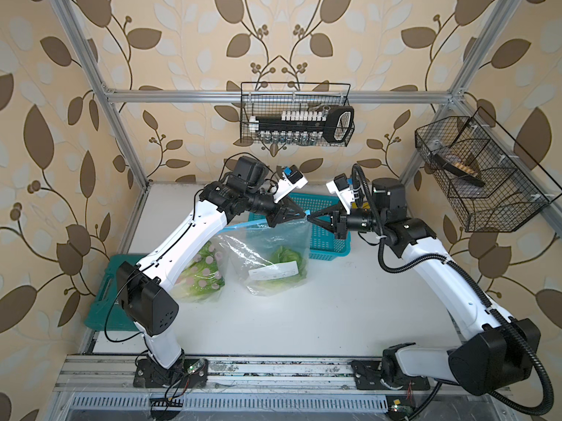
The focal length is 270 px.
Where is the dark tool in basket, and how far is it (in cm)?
(472, 178), 76.1 cm
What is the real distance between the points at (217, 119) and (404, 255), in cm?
78.2
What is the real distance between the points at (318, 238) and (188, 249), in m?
0.66
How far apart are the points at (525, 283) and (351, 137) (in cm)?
59.9
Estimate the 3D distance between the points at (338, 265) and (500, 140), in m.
0.59
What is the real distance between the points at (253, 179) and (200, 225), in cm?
16.7
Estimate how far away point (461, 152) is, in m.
0.87
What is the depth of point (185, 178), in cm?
125.0
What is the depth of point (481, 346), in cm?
39.6
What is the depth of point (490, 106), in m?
0.79
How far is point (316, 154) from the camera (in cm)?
114.7
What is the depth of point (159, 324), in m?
0.47
